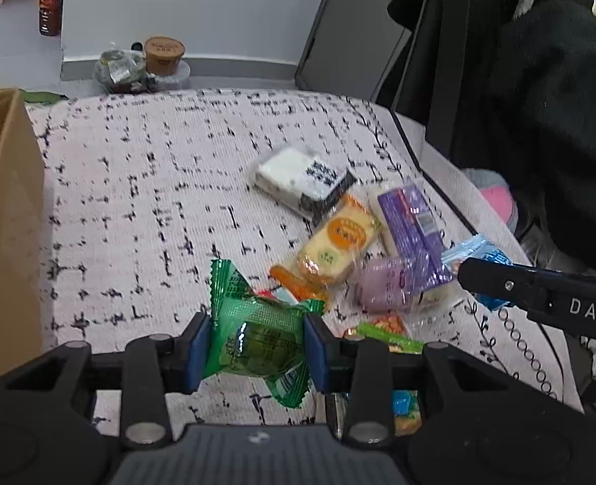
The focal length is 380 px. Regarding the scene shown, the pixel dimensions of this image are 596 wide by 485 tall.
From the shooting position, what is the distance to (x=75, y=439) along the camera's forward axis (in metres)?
0.05

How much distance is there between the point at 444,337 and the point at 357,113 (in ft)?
0.91

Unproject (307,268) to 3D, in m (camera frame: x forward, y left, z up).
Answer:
(0.263, -0.007, -0.018)

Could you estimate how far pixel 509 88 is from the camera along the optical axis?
0.35 m

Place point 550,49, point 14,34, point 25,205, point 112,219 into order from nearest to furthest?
point 25,205, point 112,219, point 550,49, point 14,34

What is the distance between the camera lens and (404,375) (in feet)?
0.31

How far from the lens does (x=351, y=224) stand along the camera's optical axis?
0.973 ft

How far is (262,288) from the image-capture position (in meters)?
0.27

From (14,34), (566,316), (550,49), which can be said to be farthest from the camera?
(14,34)

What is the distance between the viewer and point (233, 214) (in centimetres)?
30.2

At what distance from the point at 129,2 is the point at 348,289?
121.2 cm

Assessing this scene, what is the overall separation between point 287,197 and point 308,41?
1.29 metres

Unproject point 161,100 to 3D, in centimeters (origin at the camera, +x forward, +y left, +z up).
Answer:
(35.9, 14.0, 14.8)

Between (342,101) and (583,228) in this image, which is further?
(342,101)

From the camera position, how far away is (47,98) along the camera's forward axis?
970 mm

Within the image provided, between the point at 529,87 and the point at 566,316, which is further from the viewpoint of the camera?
the point at 529,87

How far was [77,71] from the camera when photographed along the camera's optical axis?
3.448 ft

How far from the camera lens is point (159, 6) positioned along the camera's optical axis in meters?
1.03

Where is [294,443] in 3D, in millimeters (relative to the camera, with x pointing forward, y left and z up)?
(59, 0, -34)

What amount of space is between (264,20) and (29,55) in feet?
3.06

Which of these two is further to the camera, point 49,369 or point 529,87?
point 529,87

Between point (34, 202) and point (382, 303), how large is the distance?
0.822ft

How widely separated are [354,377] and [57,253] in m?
0.24
